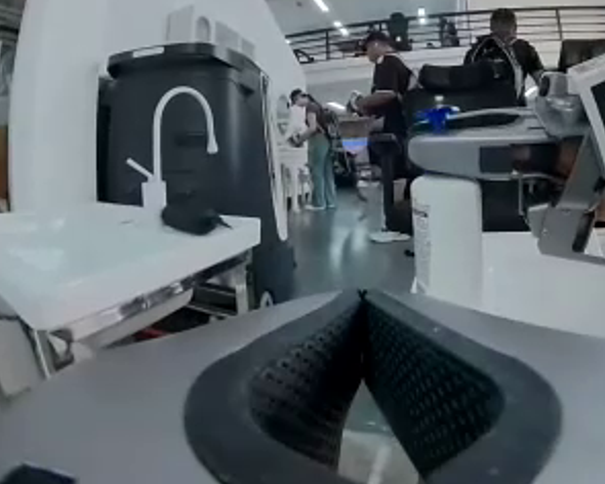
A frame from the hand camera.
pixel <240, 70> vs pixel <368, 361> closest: pixel <368, 361>
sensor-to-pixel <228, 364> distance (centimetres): 9
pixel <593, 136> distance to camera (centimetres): 12
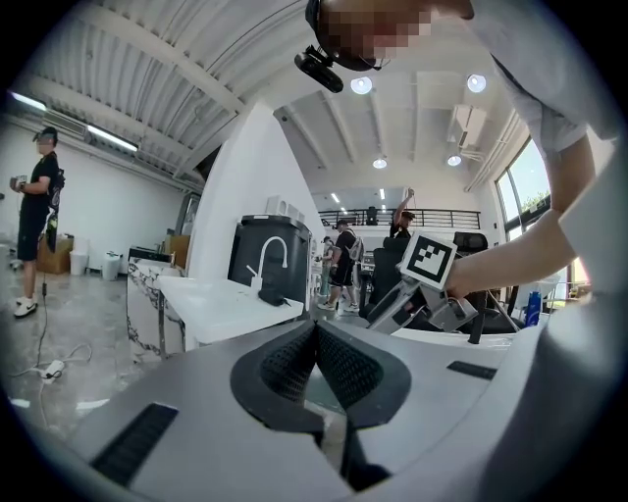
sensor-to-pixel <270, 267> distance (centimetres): 111
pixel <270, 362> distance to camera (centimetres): 7
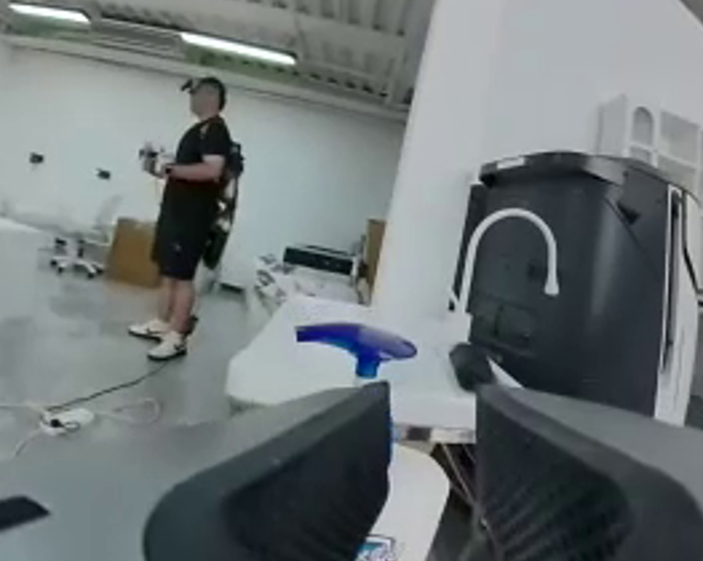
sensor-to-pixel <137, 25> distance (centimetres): 424
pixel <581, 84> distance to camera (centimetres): 194
